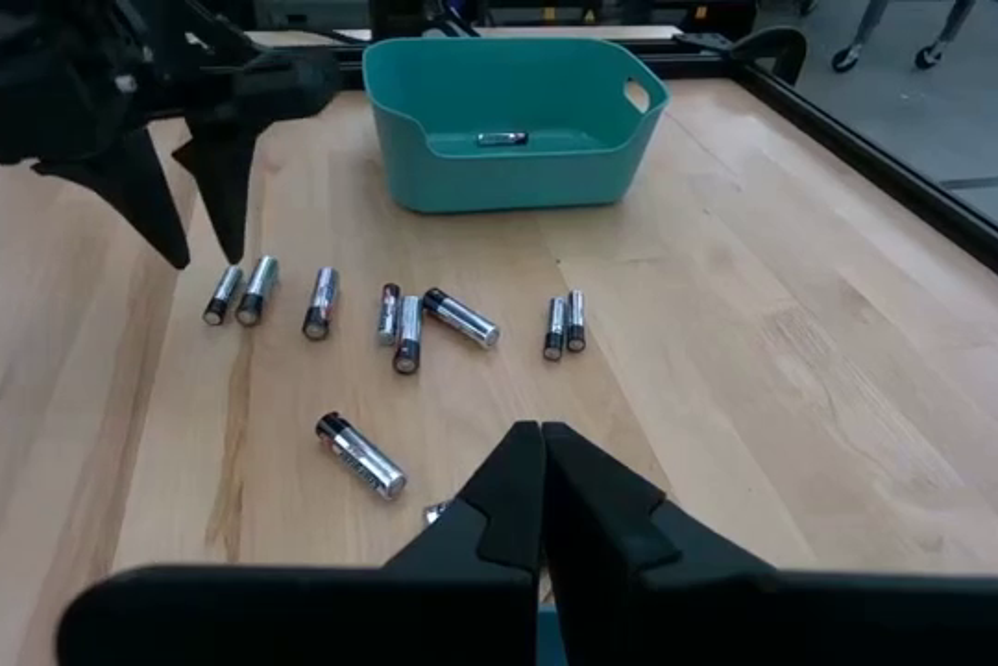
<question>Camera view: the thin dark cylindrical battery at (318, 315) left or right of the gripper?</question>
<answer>Left, I think.</answer>
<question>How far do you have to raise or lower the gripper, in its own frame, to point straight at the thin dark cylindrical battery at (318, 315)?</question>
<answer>Shift 4.9 cm down.</answer>
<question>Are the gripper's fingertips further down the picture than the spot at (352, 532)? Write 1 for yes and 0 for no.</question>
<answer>0.</answer>
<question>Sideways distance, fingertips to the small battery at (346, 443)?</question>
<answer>About 7.3 cm to the left.</answer>
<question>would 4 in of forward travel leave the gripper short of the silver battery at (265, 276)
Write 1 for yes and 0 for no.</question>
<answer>1</answer>
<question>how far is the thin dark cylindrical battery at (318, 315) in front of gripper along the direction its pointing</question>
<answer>That'd be 21.6 cm.</answer>
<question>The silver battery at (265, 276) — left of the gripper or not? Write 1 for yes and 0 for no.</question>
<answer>1</answer>
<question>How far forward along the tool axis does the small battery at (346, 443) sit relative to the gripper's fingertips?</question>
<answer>About 13.8 cm.</answer>
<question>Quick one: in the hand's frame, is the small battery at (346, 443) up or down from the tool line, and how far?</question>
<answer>The TCP, moving up or down in the gripper's own frame to center on the small battery at (346, 443), needs to go 8.3 cm down.</answer>
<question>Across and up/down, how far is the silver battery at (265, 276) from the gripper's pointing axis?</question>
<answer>You'd move 14.1 cm to the left and 3.4 cm down.</answer>
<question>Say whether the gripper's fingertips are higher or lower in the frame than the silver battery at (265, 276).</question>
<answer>In the frame, the gripper's fingertips appear lower than the silver battery at (265, 276).</answer>
